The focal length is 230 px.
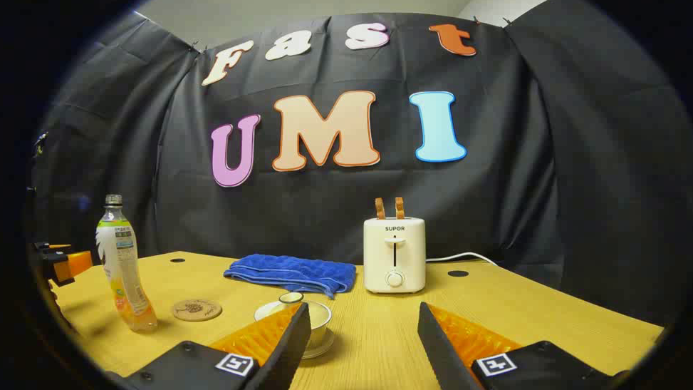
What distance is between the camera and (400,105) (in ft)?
2.591

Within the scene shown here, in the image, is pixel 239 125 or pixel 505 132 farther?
pixel 239 125

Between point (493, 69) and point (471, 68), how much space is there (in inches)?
4.72

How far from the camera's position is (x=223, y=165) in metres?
0.890

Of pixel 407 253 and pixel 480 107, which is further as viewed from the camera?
pixel 480 107

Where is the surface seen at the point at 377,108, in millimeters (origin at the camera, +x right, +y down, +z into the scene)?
(108, -369, 792)

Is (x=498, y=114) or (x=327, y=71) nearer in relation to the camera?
(x=498, y=114)

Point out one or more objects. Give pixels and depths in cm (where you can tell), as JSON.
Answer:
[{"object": "round cork coaster", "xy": [196, 310], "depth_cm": 28.4}, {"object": "white toaster", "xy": [394, 253], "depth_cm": 43.6}, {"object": "folded blue towel", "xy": [293, 272], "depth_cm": 51.1}, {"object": "teacup", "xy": [316, 317], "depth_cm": 22.7}, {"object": "bottle", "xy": [122, 267]}, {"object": "table", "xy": [553, 317]}]

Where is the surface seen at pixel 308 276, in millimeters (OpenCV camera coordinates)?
(-94, 216, 504)

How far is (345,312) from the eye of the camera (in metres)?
0.353

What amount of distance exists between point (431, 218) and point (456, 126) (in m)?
0.401

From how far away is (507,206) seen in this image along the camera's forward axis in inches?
26.91

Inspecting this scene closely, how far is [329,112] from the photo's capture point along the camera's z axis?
799 mm

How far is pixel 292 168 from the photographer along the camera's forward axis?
80.7 centimetres

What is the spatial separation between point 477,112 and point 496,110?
8.6 centimetres

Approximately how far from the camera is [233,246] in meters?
0.861

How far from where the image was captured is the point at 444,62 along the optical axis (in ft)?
2.550

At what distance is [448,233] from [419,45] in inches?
36.67
